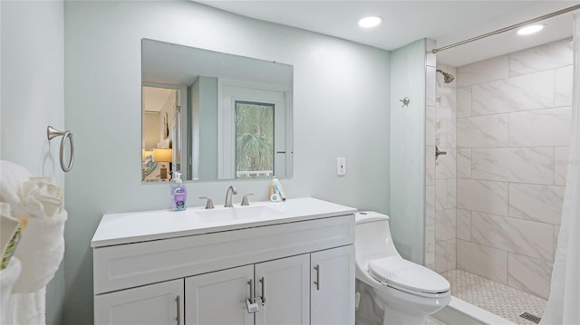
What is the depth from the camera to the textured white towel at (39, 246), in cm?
51.7
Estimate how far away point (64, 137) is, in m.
1.16
